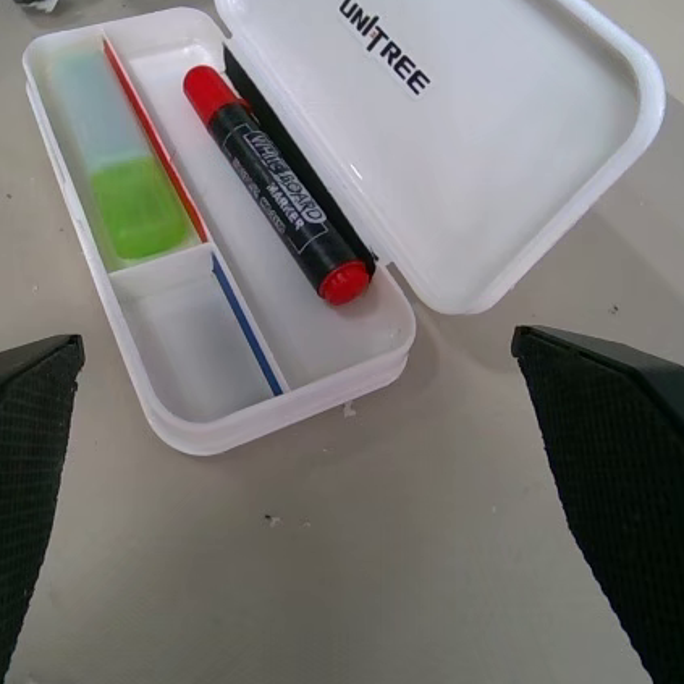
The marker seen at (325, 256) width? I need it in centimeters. 1.6 centimeters.
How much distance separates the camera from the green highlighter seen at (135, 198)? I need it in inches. 8.7 inches.
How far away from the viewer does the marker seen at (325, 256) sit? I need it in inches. 7.9 inches.
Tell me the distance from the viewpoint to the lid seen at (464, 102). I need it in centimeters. 18.1 centimeters.
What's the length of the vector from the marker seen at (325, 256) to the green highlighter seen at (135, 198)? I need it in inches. 2.8 inches.
